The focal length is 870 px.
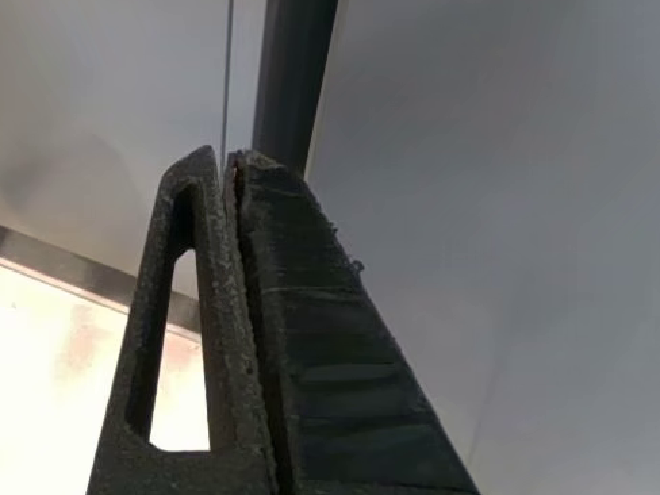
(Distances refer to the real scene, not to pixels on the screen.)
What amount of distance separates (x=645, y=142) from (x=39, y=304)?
699 millimetres

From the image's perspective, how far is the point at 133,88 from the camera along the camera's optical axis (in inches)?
21.03

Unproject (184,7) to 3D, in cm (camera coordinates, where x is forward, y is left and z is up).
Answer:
(45.6, 7.9, 12.8)

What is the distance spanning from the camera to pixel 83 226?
2.414 feet

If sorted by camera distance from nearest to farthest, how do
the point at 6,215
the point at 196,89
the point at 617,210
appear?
the point at 617,210 < the point at 196,89 < the point at 6,215

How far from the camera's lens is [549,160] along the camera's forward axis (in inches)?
13.73

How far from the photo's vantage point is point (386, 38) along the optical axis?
1.049 ft

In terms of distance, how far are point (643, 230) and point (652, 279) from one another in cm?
3.5

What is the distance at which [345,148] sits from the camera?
1.258ft

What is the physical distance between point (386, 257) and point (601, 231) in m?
0.109

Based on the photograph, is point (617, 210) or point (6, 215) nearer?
point (617, 210)

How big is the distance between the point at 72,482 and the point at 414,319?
485mm

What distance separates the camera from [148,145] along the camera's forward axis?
1.923 ft

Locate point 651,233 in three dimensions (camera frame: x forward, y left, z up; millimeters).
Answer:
(367, -121, 6)

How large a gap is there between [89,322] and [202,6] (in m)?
0.518

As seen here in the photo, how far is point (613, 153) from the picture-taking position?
13.22 inches

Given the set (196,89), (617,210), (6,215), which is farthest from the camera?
(6,215)

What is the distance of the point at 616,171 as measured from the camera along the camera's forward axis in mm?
344

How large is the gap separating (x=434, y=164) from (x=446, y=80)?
0.051 meters

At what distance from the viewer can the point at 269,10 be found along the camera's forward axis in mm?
447

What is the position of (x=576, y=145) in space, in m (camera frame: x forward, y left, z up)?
(0.338, -0.087, 0.037)

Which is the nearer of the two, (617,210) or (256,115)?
(617,210)
